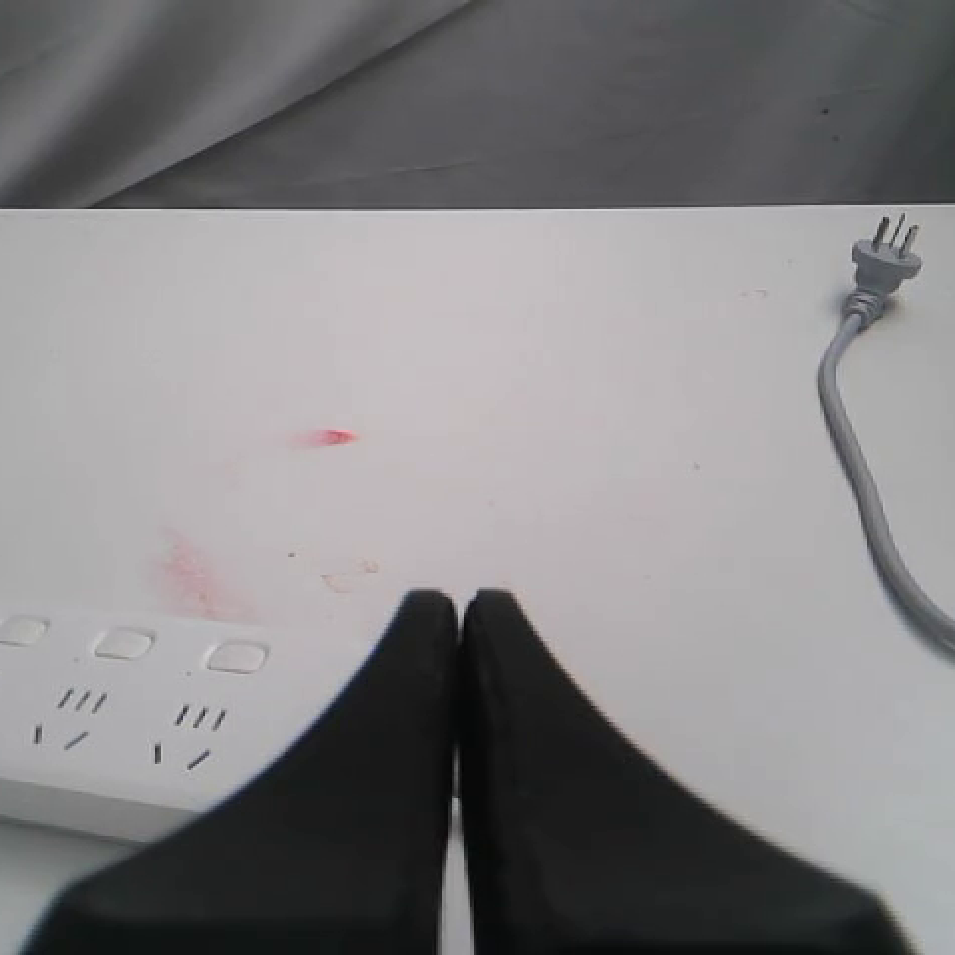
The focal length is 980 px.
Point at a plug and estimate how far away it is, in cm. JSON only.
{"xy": [882, 263], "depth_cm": 49.6}
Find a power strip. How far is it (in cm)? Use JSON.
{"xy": [104, 725], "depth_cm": 31.1}
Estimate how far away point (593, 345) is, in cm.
51.9
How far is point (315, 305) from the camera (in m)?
0.596
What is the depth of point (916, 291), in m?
0.529
